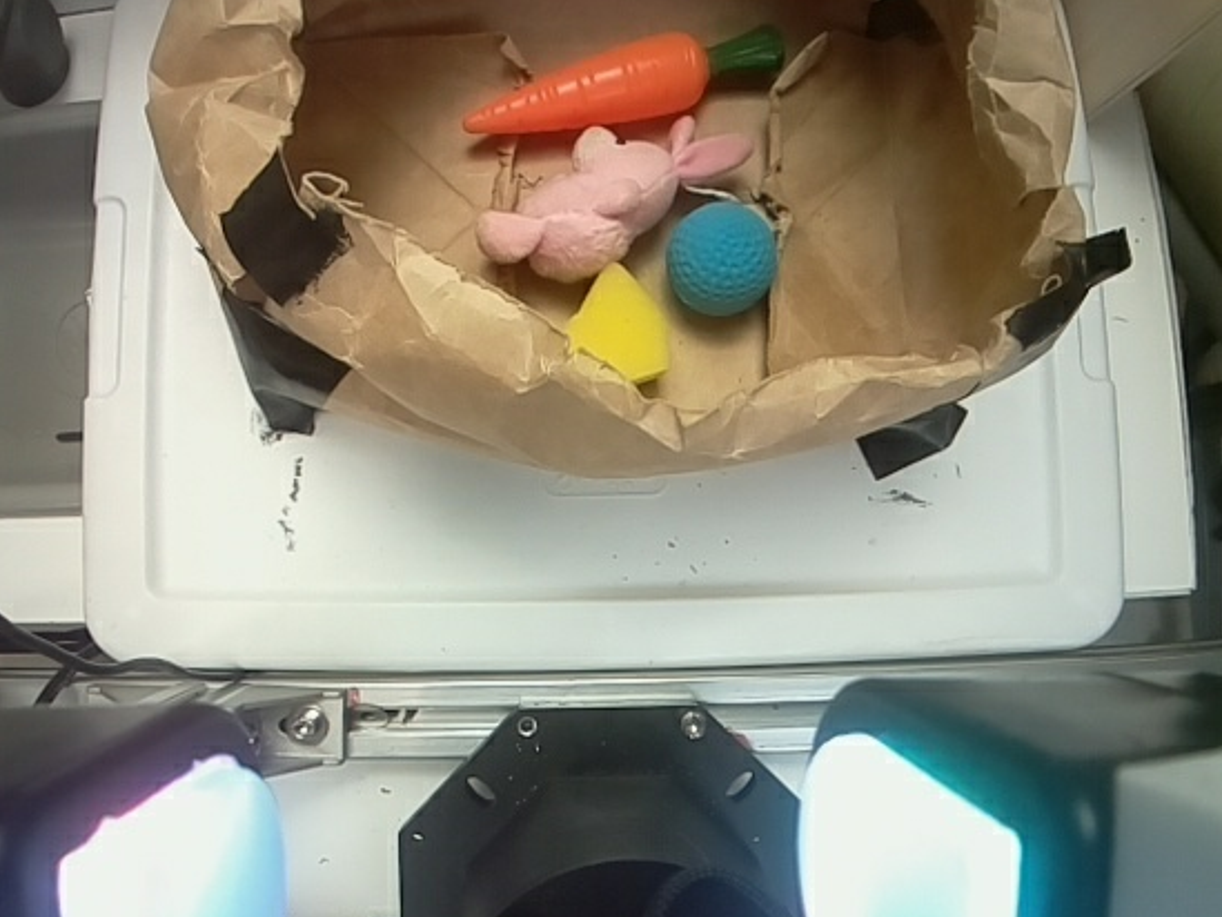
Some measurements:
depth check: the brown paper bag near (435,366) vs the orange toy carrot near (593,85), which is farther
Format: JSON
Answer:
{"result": "orange toy carrot"}
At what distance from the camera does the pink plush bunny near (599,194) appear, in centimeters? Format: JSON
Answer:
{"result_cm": 25}
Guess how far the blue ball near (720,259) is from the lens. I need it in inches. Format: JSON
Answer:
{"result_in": 10}
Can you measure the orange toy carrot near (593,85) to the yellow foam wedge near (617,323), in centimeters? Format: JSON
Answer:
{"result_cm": 9}
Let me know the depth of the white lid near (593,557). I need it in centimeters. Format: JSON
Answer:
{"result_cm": 28}
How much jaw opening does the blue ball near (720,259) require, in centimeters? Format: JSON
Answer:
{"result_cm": 4}
